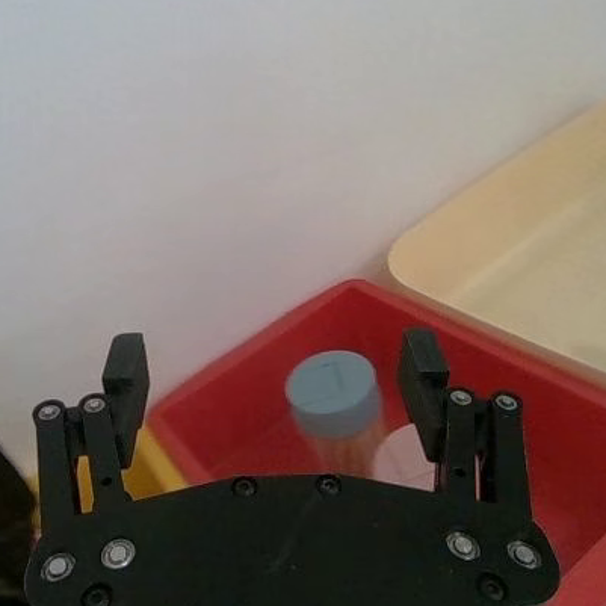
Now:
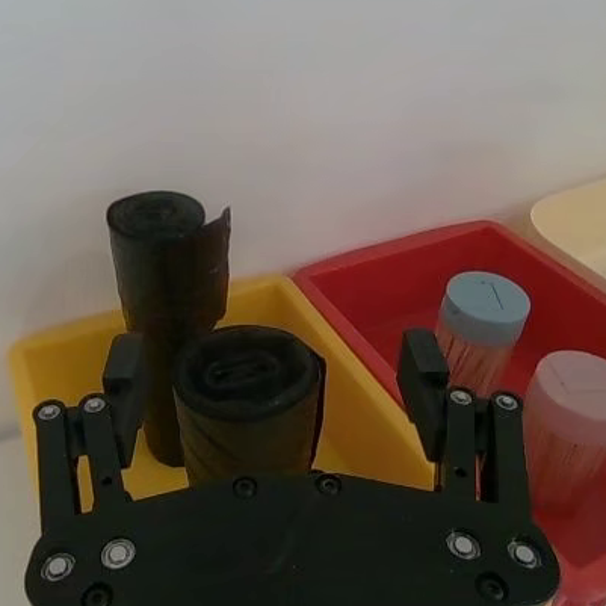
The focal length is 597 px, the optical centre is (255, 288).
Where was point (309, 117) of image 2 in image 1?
[79, 270]
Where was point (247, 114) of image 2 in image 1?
[5, 295]
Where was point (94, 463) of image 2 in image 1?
on the gripper
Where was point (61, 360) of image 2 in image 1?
out of view
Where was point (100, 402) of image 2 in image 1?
on the gripper
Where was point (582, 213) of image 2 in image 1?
[451, 233]
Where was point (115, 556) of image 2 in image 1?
on the gripper
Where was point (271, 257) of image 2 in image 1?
hidden
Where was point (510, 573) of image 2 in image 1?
on the gripper
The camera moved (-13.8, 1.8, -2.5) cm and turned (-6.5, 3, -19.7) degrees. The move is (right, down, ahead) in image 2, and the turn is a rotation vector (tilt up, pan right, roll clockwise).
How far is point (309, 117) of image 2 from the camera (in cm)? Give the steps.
Same point in image 1: (79, 270)
Lens distortion: small
With the camera's turn undone = (79, 270) rotated by (6.5, -3, 19.7) degrees = (71, 136)
Disparity in x = 71 - 309 = -238 px
Pixels from centre = 71 - 255 = -184 px
Depth = (focal length × move right - pixels from centre × move ahead) / disparity = (597 × (-13.8) - (-184) × (-2.5)) / (-238) = (-8238.6 - 460) / (-238) = -8698.6 / (-238) = 36.5 cm
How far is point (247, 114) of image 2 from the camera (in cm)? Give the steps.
Same point in image 1: (5, 295)
Lens distortion: small
With the camera's turn undone = (5, 295) rotated by (6.5, -3, 19.7) degrees = (-11, 134)
Disparity in x = -11 - 247 = -258 px
Pixels from centre = -11 - 255 = -266 px
Depth = (focal length × move right - pixels from centre × move ahead) / disparity = (597 × (-13.8) - (-266) × (-2.5)) / (-258) = (-8238.6 - 665) / (-258) = -8903.6 / (-258) = 34.5 cm
